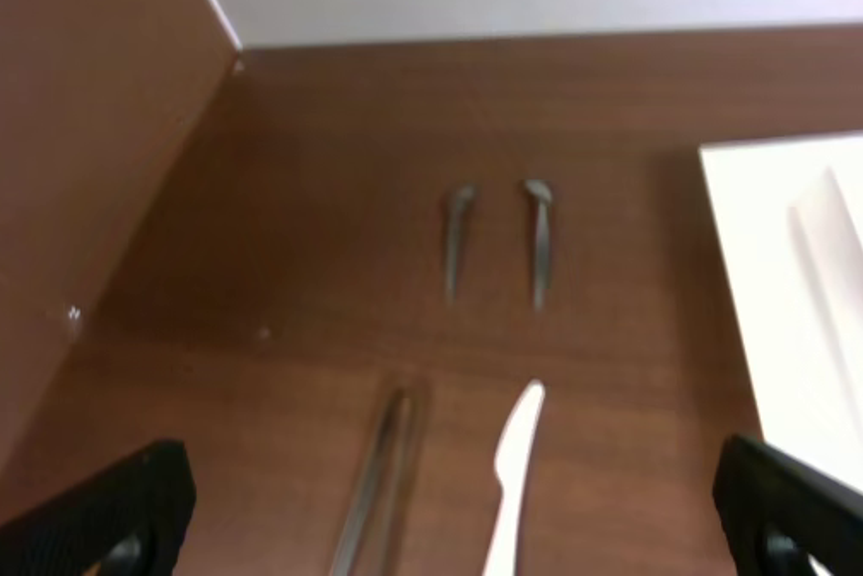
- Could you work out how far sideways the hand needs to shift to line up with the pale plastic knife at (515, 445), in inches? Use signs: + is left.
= -1.6
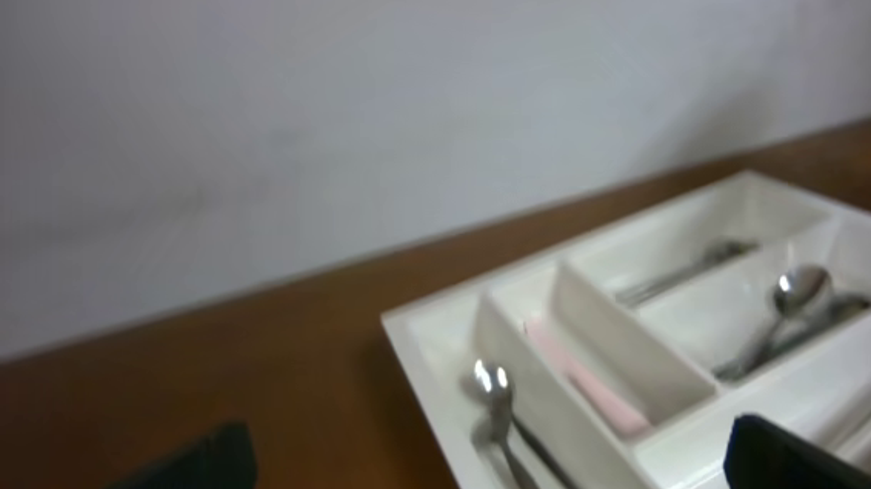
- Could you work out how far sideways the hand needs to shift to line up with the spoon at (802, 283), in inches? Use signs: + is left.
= -10.5
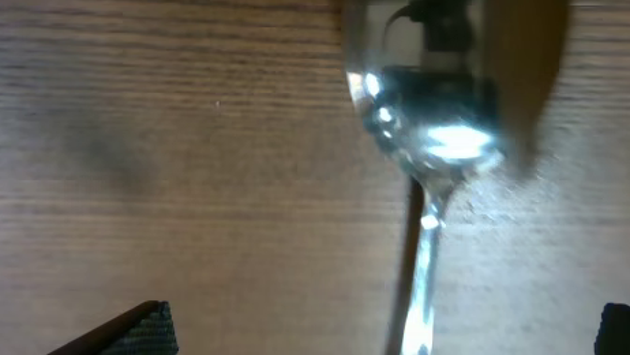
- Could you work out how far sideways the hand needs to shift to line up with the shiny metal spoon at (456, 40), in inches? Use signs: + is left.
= -0.6
